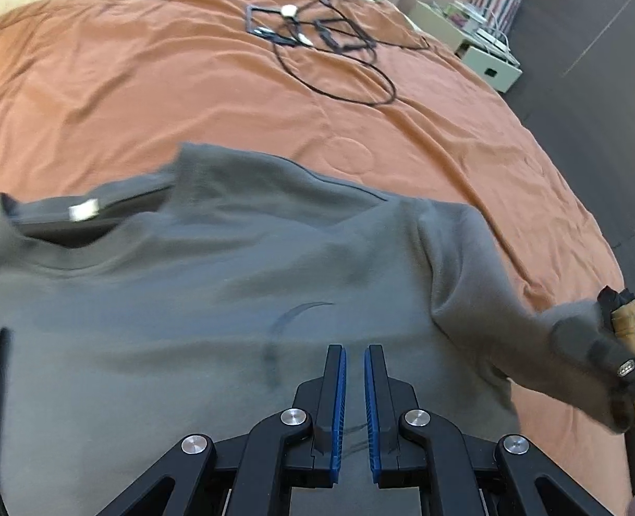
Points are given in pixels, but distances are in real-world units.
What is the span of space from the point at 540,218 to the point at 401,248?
10.37 inches

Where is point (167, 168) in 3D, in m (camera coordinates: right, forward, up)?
(-0.124, 0.236, 0.073)

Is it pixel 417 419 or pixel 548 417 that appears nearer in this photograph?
pixel 417 419

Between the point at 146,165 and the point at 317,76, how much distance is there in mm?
239

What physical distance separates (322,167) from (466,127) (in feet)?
0.850

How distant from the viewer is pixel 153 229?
19.5 cm

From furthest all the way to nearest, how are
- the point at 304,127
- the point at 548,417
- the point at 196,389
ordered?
1. the point at 304,127
2. the point at 548,417
3. the point at 196,389

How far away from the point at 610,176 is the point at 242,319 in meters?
1.411

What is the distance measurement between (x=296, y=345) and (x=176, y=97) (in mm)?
272

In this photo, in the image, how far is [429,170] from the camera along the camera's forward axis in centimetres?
32.8

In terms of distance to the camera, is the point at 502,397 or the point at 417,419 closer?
the point at 417,419

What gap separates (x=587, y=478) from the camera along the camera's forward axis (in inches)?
6.91

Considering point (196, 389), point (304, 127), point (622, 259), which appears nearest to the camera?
point (196, 389)

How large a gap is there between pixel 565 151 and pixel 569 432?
4.210 feet

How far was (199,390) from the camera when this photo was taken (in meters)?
0.163

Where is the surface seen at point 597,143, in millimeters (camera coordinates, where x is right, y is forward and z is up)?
(1100, 857, 484)

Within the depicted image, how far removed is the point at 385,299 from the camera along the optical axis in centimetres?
21.7

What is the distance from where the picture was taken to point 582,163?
3.084 feet

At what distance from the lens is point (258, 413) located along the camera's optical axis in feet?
0.542

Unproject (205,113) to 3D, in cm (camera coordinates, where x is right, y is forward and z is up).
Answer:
(-11.2, 27.8, 14.0)

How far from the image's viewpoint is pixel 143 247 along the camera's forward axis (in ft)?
0.623

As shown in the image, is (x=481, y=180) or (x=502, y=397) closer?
(x=502, y=397)

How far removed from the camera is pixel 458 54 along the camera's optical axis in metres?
0.920
